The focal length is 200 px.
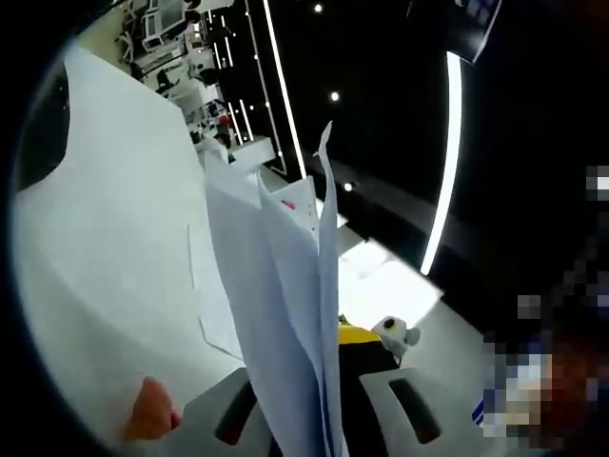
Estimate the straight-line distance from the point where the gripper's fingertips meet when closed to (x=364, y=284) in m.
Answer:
3.204

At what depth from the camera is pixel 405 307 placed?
2726mm

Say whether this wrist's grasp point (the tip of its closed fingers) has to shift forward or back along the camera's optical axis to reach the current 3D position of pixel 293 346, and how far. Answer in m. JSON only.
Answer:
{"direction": "back", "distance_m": 0.066}

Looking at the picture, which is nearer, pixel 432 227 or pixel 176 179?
pixel 176 179

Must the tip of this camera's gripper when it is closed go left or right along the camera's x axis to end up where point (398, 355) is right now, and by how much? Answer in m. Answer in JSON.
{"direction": "right", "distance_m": 0.142}

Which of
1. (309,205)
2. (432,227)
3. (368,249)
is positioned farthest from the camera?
(368,249)

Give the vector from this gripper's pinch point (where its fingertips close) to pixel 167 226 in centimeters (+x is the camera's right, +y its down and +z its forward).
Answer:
(-16.6, -5.5, 5.5)

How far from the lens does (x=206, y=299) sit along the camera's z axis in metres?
0.195

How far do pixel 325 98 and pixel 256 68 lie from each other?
2528mm

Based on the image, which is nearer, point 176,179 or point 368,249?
point 176,179

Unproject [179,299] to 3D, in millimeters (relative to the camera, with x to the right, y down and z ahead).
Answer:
(-115, 57, 130)

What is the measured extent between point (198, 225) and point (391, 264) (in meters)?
3.465

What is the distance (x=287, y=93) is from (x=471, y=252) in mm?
4244

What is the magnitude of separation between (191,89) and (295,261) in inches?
97.35

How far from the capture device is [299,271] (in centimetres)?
6.9

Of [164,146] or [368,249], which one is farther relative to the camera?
[368,249]

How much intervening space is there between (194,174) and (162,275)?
0.564 meters

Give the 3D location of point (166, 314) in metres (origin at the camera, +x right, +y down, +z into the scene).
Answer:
(-0.104, 0.058, 0.100)

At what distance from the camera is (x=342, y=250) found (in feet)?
12.279

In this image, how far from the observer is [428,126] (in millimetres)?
1848

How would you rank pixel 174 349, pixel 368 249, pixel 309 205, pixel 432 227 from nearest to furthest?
1. pixel 174 349
2. pixel 309 205
3. pixel 432 227
4. pixel 368 249

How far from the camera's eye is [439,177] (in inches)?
83.20

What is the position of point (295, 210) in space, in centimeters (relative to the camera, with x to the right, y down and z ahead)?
(-16.1, -13.9, 141.3)

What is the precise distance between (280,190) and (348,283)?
7.701 feet

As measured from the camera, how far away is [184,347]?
96 millimetres

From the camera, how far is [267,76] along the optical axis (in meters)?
3.485

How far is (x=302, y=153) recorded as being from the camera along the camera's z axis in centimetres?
430.8
